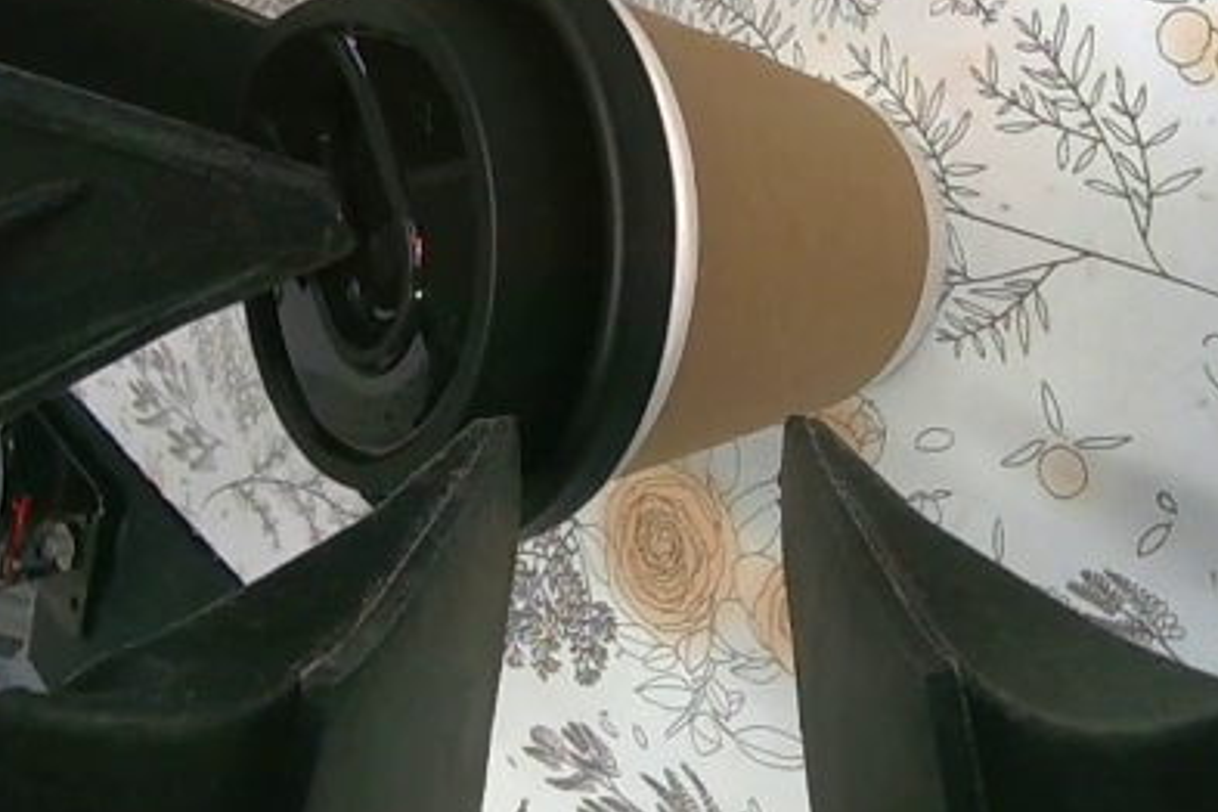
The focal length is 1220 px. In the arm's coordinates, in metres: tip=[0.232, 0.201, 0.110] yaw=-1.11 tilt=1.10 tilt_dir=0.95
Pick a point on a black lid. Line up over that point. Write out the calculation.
Black lid: pixel (488, 128)
Spot straight below the gripper: (1017, 407)
Error right in the picture ≈ -0.013 m
Error up in the picture ≈ 0.038 m
Picture right, in the arm's axes = (cos(yaw), sin(yaw)) = (cos(-1.11), sin(-1.11)) = (0.445, -0.896)
Picture up, in the arm's axes = (-sin(yaw), cos(yaw)) = (0.896, 0.445)
Move = error right * picture right + error up * picture up = -0.013 * (0.445, -0.896) + 0.038 * (0.896, 0.445) = (0.028, 0.029) m
Goal = tip + move = (0.232, 0.201) + (0.028, 0.029) = (0.260, 0.230) m
Distance to move = sqrt(0.028^2 + 0.029^2) = 0.040 m
Lined up to begin with (within 0.02 m)? 0.040 >= 0.02, so no
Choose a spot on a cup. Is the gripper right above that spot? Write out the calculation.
Cup: pixel (646, 246)
Spot straight below the gripper: (1017, 407)
Error right in the picture ≈ -0.001 m
Error up in the picture ≈ 0.024 m
Picture right, in the arm's axes = (cos(yaw), sin(yaw)) = (cos(-1.11), sin(-1.11)) = (0.445, -0.896)
Picture up, in the arm's axes = (-sin(yaw), cos(yaw)) = (0.896, 0.445)
Move = error right * picture right + error up * picture up = -0.001 * (0.445, -0.896) + 0.024 * (0.896, 0.445) = (0.021, 0.012) m
Goal = tip + move = (0.232, 0.201) + (0.021, 0.012) = (0.253, 0.213) m
Distance to move = sqrt(0.021^2 + 0.012^2) = 0.024 m
Lined up (within 0.02 m)? 0.024 >= 0.02, so no
